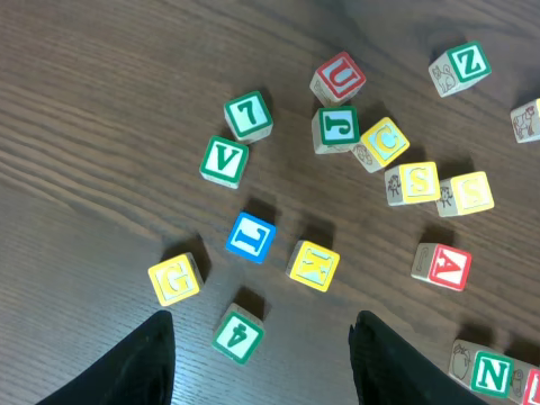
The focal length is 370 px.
Question: What's the camera's distance to the spot at (370,68)?
Answer: Estimated at 32.4 centimeters.

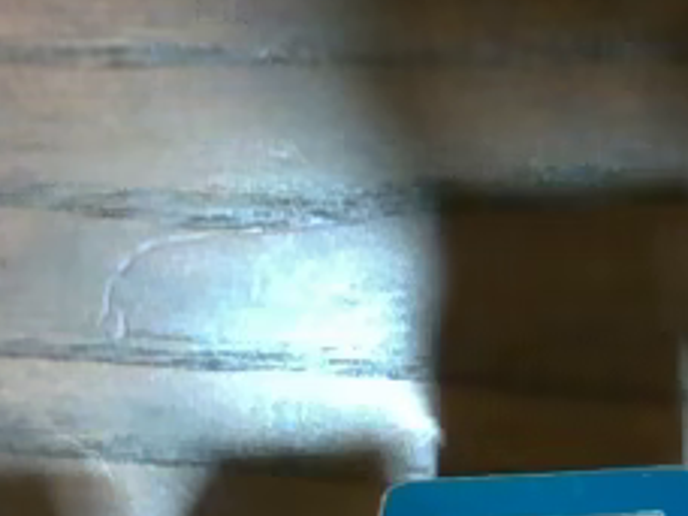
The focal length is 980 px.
Question: What's the camera's distance to the spot at (502,433)?
Answer: Estimated at 11.3 centimeters.

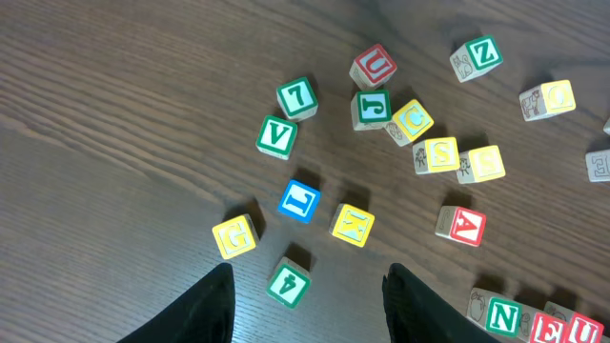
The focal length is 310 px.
Question: What's the camera's distance to the spot at (126,33)?
Answer: Estimated at 31.0 centimeters.

